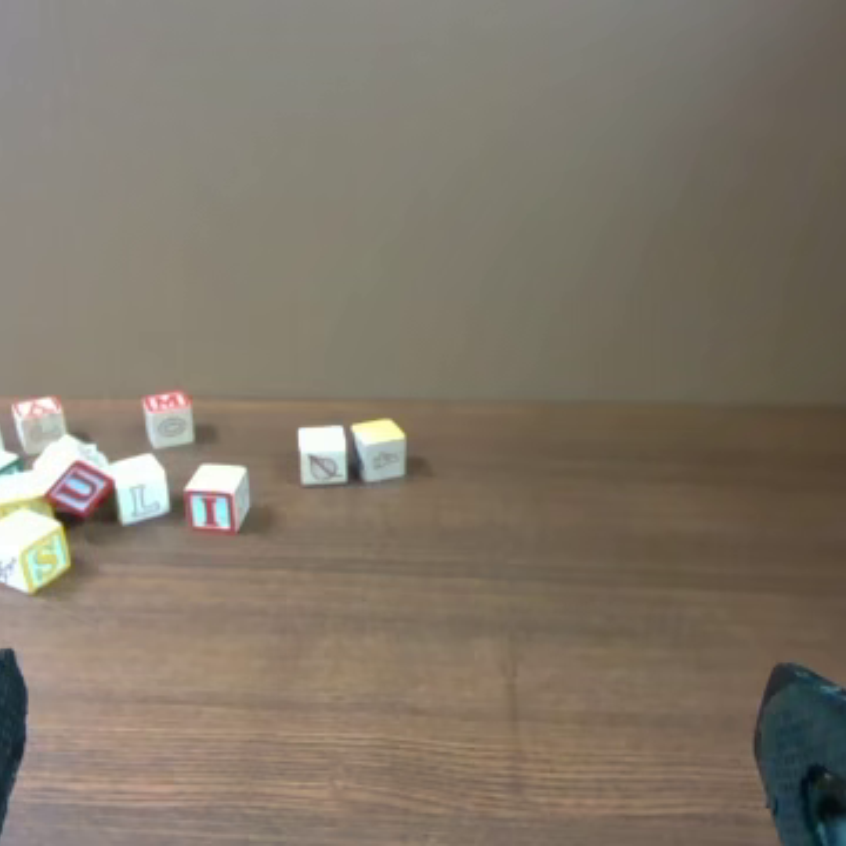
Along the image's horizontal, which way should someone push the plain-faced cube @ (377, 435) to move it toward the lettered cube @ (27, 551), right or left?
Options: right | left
left
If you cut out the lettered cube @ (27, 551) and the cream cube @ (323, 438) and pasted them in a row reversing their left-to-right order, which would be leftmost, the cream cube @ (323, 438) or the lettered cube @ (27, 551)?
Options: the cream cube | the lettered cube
the cream cube
